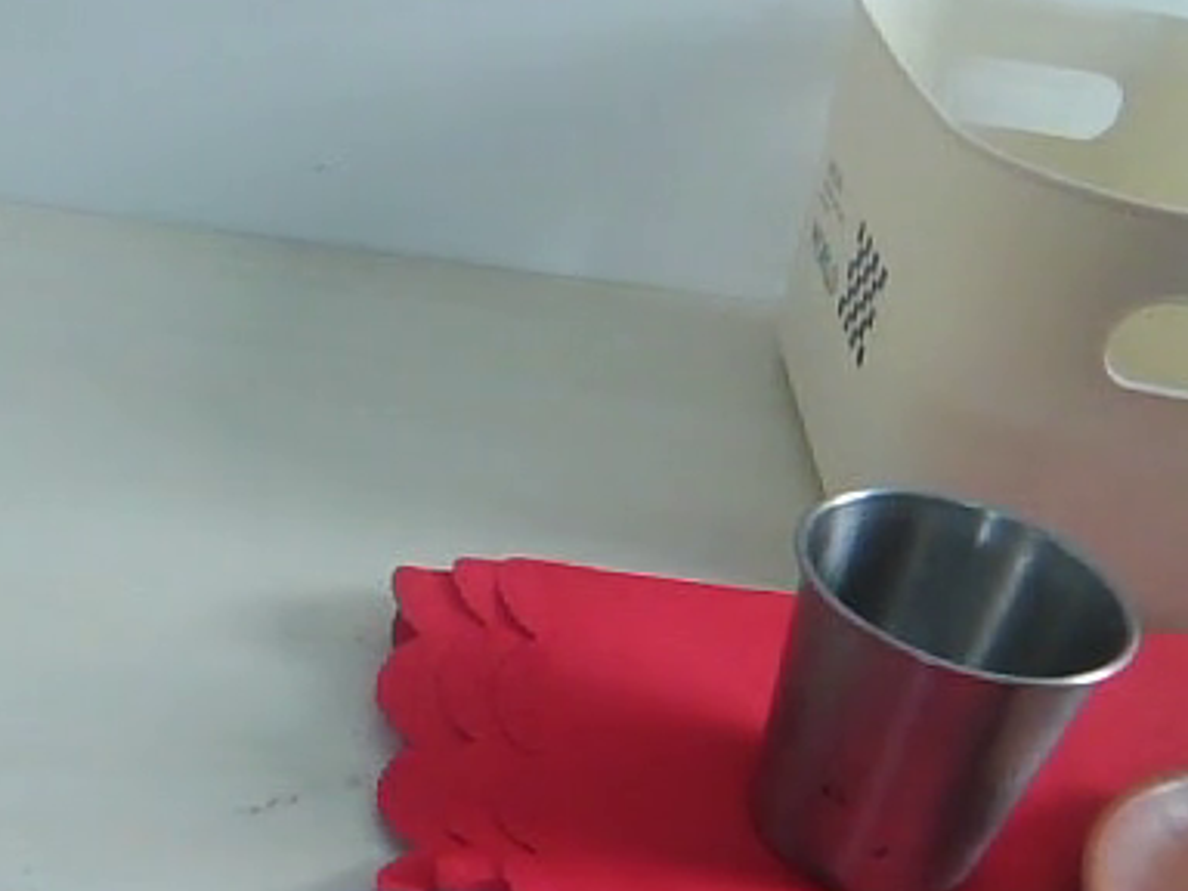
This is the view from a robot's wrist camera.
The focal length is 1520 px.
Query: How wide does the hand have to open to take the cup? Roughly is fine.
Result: Measured across, the cup comes to 6 centimetres.
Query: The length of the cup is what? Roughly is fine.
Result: The estimate for the length of the cup is 10 centimetres.
